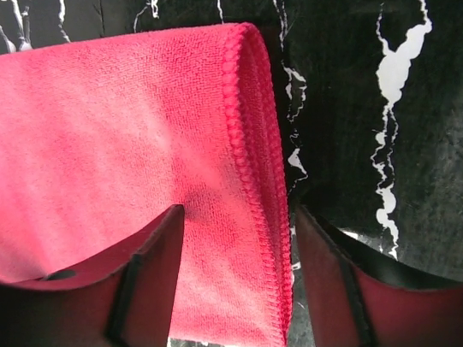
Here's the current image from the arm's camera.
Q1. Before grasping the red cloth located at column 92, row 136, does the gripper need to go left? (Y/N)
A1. Y.

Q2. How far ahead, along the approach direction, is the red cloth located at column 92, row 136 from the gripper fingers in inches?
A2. 1.1 inches.

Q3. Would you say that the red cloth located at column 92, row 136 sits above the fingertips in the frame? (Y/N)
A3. Y.

